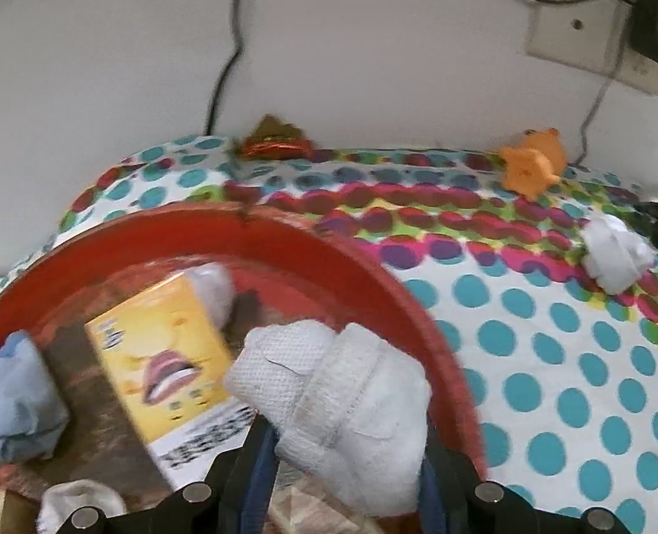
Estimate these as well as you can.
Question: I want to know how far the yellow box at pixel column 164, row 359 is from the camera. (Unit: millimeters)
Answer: About 146 mm.

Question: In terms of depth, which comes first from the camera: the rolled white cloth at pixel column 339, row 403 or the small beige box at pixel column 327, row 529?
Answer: The rolled white cloth is the nearer one.

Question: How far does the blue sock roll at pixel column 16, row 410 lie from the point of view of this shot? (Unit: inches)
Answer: 5.3 in.

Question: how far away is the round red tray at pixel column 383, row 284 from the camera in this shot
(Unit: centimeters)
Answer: About 19.0 cm from the camera.

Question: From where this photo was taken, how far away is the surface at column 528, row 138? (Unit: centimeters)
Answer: It's about 30.1 cm away.

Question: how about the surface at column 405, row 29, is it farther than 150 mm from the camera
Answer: yes

